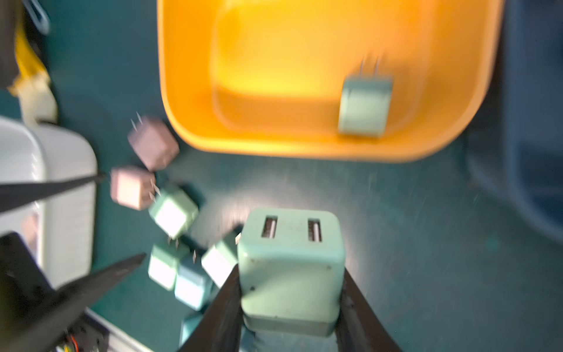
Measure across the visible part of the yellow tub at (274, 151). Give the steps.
True span ≈ 24.9 cm
Opposite edges: (160, 81), (489, 81)
Apparent span = 489 - 160 = 329 px
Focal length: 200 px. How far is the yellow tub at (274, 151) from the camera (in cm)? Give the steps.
Depth = focal length · true span / apparent span = 200 · 24.9 / 329 = 15.1 cm
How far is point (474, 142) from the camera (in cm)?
16.4
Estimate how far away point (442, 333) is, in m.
0.201
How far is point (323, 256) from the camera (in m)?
0.072
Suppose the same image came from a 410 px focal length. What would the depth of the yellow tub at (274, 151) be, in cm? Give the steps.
Depth = focal length · true span / apparent span = 410 · 24.9 / 329 = 31.0 cm
